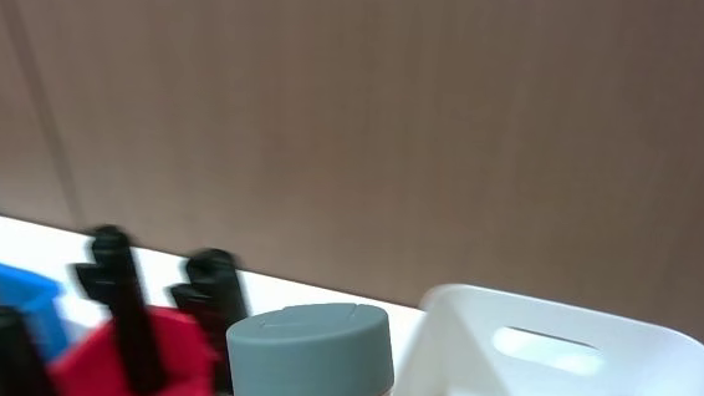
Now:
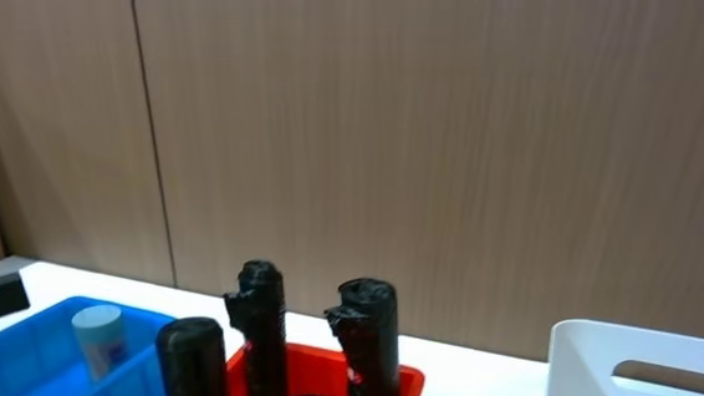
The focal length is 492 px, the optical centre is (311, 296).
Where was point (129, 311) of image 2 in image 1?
[2, 271]
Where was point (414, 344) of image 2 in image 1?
[321, 295]
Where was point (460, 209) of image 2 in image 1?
[358, 153]
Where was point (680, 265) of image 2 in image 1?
[583, 218]
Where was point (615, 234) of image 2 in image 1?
[517, 183]
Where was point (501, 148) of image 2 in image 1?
[396, 84]
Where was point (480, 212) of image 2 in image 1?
[379, 156]
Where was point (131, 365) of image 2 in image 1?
out of view
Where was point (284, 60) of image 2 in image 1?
out of view
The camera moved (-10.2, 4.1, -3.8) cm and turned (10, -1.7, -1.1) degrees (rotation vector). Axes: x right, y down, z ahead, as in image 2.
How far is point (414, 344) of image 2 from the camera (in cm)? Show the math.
Match in image 1: (321, 295)
Lens distortion: small
With the camera's turn undone = (321, 295) rotated by (-10, 1.7, 1.1) degrees = (335, 382)
Disparity in x = 335 - 414 = -79 px
Pixels from centre = 335 - 311 = 24 px
Depth = (focal length * move right - pixels from centre * move ahead) / disparity = (492 * (-10.2) - 24 * (-3.8)) / (-79) = (-5018.4 - (-91.2)) / (-79) = -4927.2 / (-79) = 62.4 cm
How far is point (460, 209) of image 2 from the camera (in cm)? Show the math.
Match in image 1: (358, 153)
Lens distortion: small
With the camera's turn undone = (358, 153) rotated by (-10, 1.7, 1.1) degrees = (373, 243)
Disparity in x = 373 - 460 = -87 px
Pixels from centre = 373 - 311 = 62 px
Depth = (focal length * move right - pixels from centre * move ahead) / disparity = (492 * (-10.2) - 62 * (-3.8)) / (-87) = (-5018.4 - (-235.6)) / (-87) = -4782.8 / (-87) = 55.0 cm
